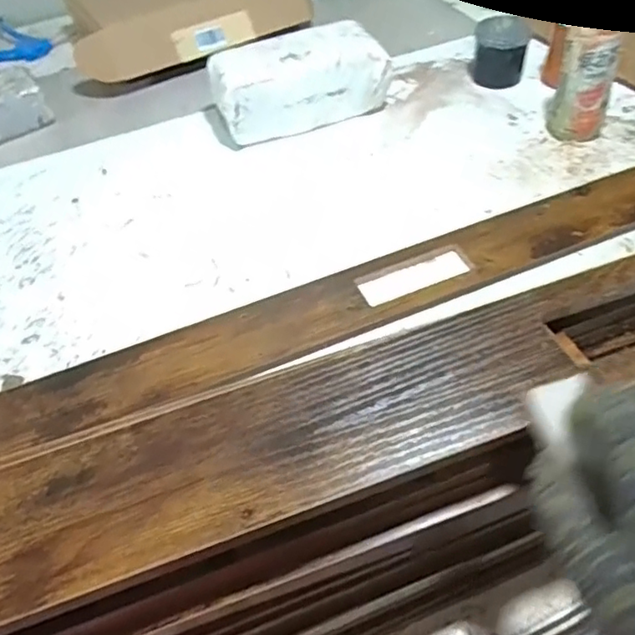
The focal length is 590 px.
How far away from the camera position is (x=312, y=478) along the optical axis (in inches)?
11.93

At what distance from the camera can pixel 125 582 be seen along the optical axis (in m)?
0.280

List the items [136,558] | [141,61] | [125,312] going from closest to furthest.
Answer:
[136,558], [125,312], [141,61]

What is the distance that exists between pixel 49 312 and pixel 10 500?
41.3cm

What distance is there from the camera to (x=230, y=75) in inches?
31.81

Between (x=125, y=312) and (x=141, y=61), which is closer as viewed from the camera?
(x=125, y=312)

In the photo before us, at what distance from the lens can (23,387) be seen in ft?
1.999

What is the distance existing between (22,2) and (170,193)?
718 millimetres

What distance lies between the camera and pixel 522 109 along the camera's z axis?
2.903 feet

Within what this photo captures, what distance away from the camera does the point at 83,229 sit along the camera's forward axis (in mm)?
777

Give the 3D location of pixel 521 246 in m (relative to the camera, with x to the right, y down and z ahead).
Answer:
(0.230, -0.080, 0.668)

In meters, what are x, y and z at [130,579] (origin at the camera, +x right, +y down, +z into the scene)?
(-0.088, 0.124, 0.281)

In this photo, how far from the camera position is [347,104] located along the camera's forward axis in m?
0.871

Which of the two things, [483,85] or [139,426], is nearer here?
[139,426]

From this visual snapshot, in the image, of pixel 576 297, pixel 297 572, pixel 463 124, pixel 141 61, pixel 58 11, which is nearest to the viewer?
pixel 297 572

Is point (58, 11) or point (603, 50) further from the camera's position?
point (58, 11)

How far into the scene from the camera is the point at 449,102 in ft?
2.991

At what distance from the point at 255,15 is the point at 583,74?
571mm

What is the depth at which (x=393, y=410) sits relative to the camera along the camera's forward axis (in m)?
0.326

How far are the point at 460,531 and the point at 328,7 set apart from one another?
1.075m

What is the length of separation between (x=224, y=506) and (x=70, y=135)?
0.843 m

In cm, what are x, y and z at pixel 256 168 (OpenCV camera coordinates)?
(-8.6, -20.9, 83.3)

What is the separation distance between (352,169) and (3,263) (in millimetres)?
464
